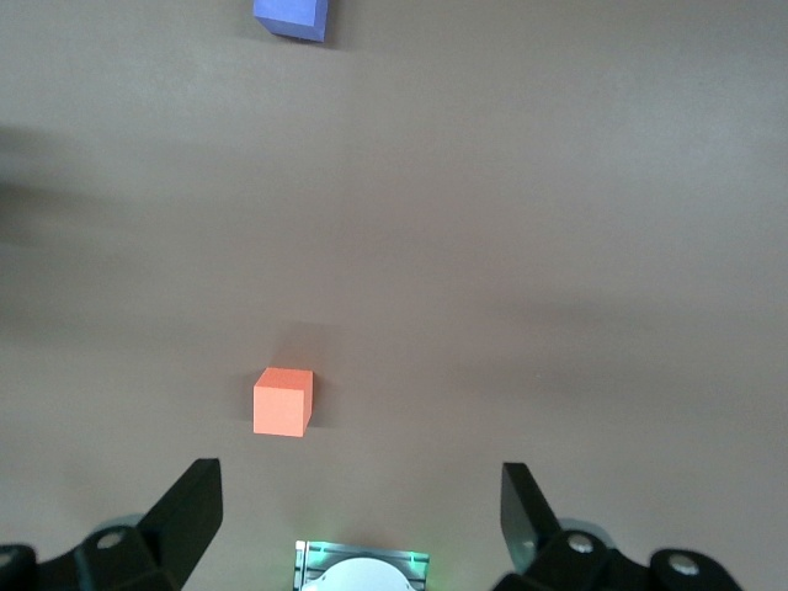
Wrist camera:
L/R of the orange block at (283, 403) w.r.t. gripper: left
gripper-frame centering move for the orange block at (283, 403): 12 cm to the left, 11 cm down
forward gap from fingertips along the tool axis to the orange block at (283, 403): 40 cm
